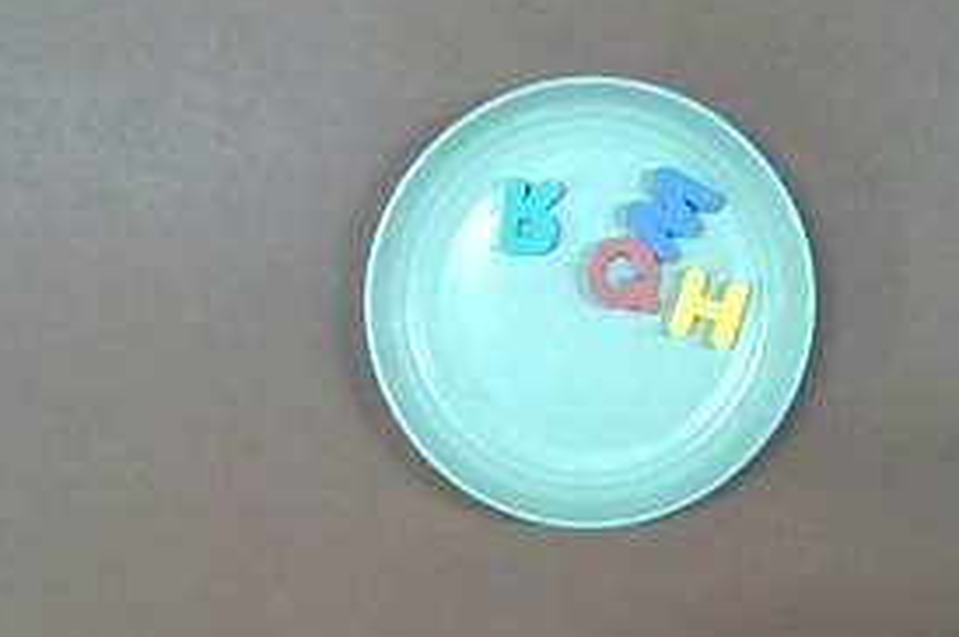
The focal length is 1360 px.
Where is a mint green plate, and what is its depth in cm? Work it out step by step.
Position in the image: (565, 407)
Edges: (365, 302), (813, 302)
Size in the image = 813 − 365 = 448 px
Physical size ≈ 20.1 cm
Distance from the camera = focal length × physical size / size in the image = 1360 × 20.1 / 448 = 61.0 cm
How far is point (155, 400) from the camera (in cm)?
64.3
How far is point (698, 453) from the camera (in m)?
0.624
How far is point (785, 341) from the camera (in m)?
0.612
